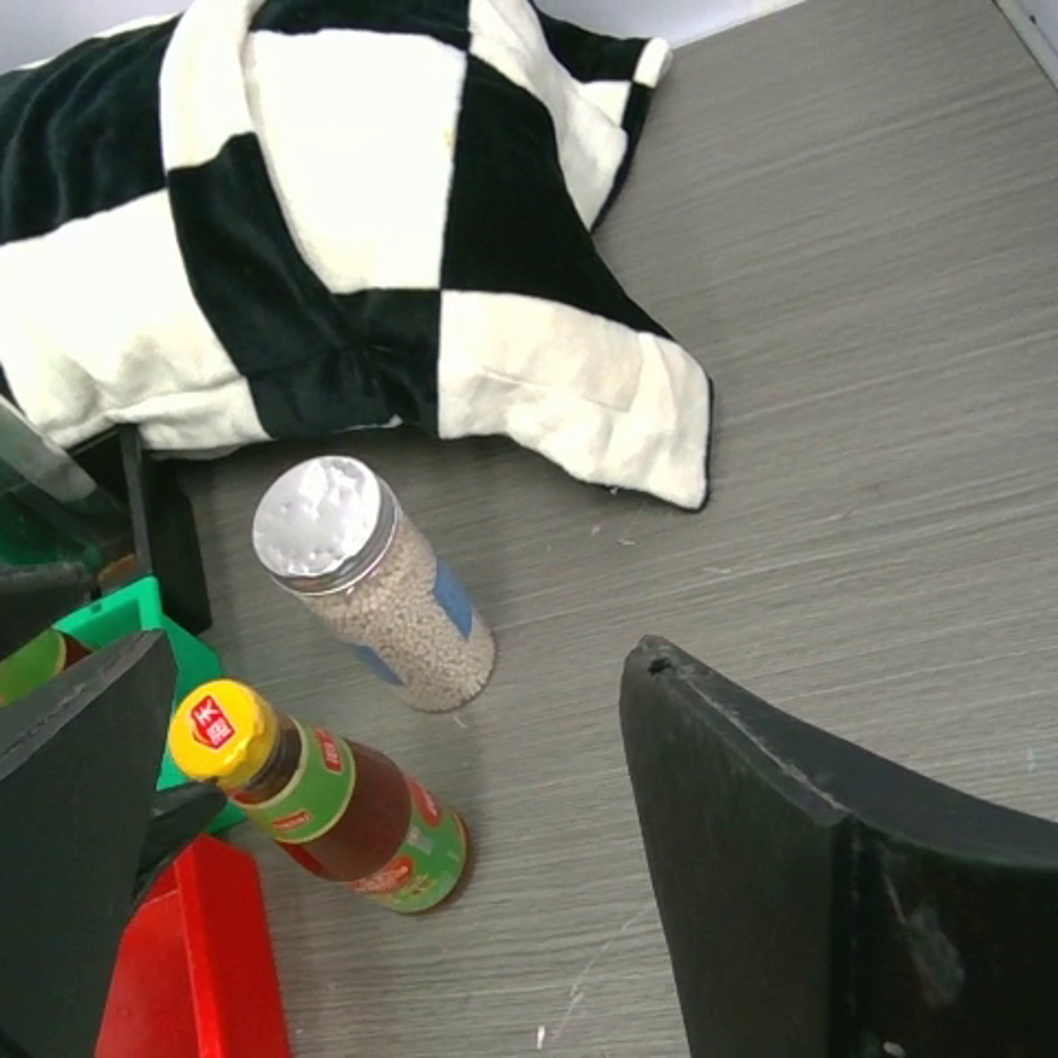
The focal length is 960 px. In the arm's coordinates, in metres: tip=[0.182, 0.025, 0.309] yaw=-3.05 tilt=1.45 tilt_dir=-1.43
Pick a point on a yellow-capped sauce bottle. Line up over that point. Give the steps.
Yellow-capped sauce bottle: at (331, 799)
Going straight down, the gripper lands at: (671, 954)
Offset right in the picture ≈ -0.090 m
Offset up in the picture ≈ 0.035 m
Picture right, in the arm's axes = (cos(yaw), sin(yaw)) = (cos(-3.05), sin(-3.05)) = (-0.996, -0.091)
Picture up, in the arm's axes = (-sin(yaw), cos(yaw)) = (0.091, -0.996)
Move = offset right * picture right + offset up * picture up = -0.090 * (-0.996, -0.091) + 0.035 * (0.091, -0.996) = (0.093, -0.027) m
Target = tip + move = (0.182, 0.025) + (0.093, -0.027) = (0.275, -0.002) m
Distance to move = sqrt(0.093^2 + (-0.027)^2) = 0.097 m
Lined up before moving (within 0.02 m)? 0.097 >= 0.02, so no
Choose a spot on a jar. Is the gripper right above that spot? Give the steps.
Jar: at (344, 549)
Going straight down, the gripper lands at: (671, 954)
Offset right in the picture ≈ -0.082 m
Offset up in the picture ≈ 0.126 m
Picture right, in the arm's axes = (cos(yaw), sin(yaw)) = (cos(-3.05), sin(-3.05)) = (-0.996, -0.091)
Picture up, in the arm's axes = (-sin(yaw), cos(yaw)) = (0.091, -0.996)
Move = offset right * picture right + offset up * picture up = -0.082 * (-0.996, -0.091) + 0.126 * (0.091, -0.996) = (0.093, -0.118) m
Target = tip + move = (0.182, 0.025) + (0.093, -0.118) = (0.275, -0.093) m
Distance to move = sqrt(0.093^2 + (-0.118)^2) = 0.150 m
Lined up (within 0.02 m)? 0.150 >= 0.02, so no
